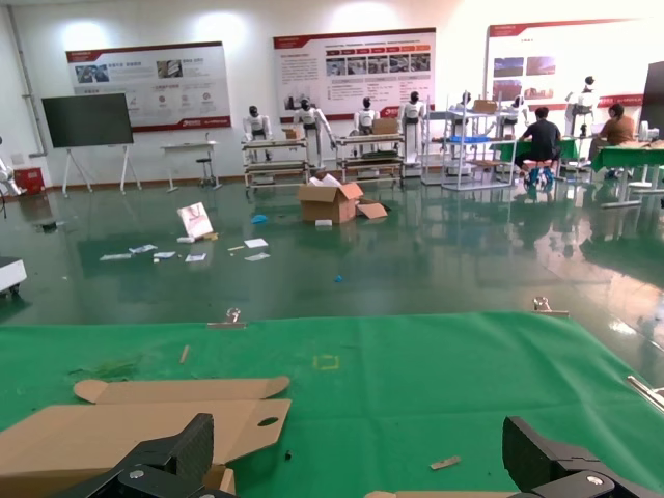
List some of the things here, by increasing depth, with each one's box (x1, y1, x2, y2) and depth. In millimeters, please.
open brown cardboard box: [0, 377, 290, 498], 429 mm
metal binder clip: [533, 297, 570, 317], 778 mm
metal binder clip: [208, 307, 246, 329], 800 mm
open brown cardboard box: [298, 183, 363, 224], 4216 mm
white humanoid robot: [564, 76, 600, 136], 5933 mm
red box: [15, 168, 45, 195], 6093 mm
black display screen: [43, 93, 134, 148], 6132 mm
white wall poster: [66, 42, 230, 132], 6137 mm
white wall poster: [274, 28, 436, 122], 6268 mm
metal cart: [335, 134, 404, 183], 6354 mm
white humanoid robot: [243, 106, 273, 162], 6388 mm
white humanoid robot: [293, 99, 336, 169], 6440 mm
white humanoid robot: [353, 98, 380, 156], 6470 mm
metal cart: [242, 139, 309, 192], 6524 mm
white humanoid robot: [397, 91, 425, 168], 6551 mm
black stool: [196, 157, 216, 188], 6764 mm

